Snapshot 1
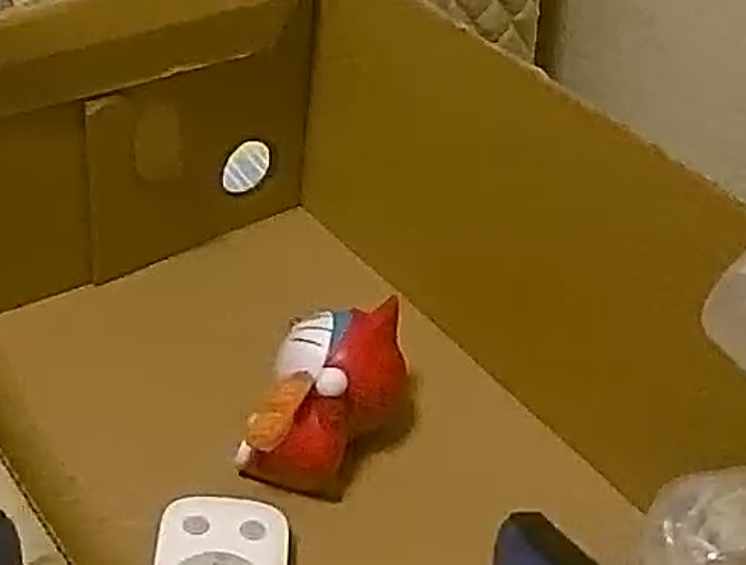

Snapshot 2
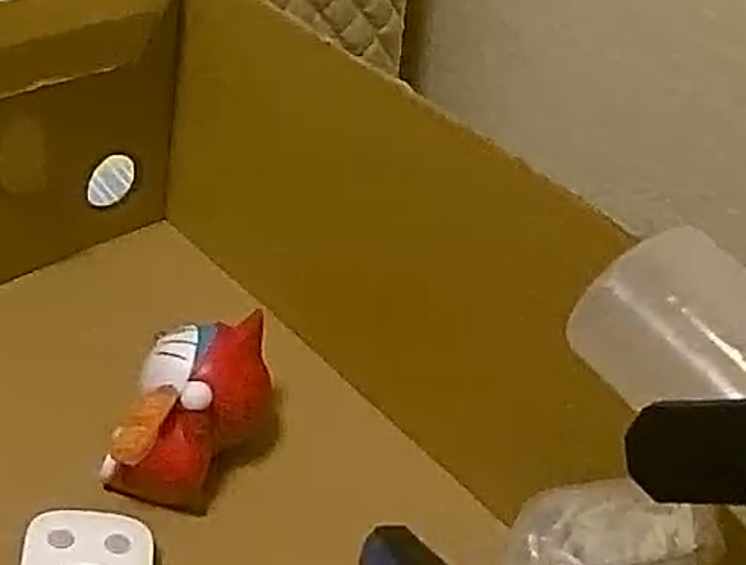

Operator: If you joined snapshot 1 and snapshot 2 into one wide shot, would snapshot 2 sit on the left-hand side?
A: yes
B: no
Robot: B: no
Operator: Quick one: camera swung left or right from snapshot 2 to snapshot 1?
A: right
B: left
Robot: B: left
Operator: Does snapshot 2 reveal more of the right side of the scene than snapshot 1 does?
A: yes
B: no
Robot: A: yes
